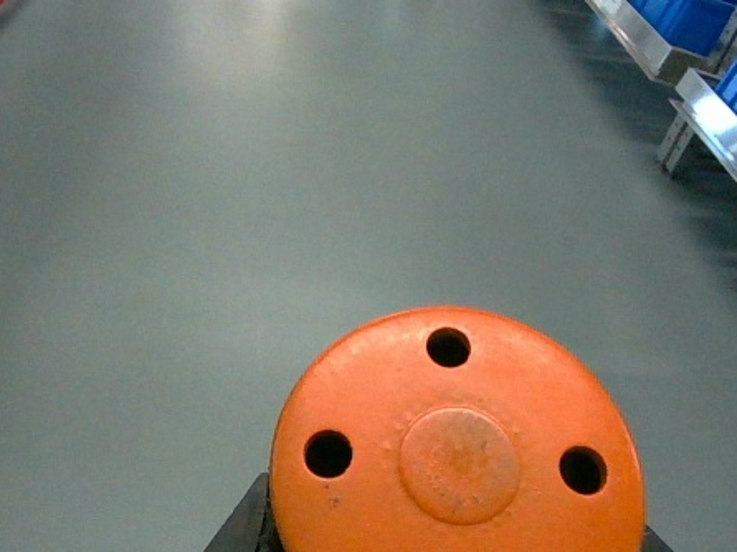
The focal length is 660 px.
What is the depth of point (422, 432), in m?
0.074
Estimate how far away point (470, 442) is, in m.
0.073
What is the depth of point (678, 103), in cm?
190.3
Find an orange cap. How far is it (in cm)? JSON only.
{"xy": [460, 499], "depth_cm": 7.1}
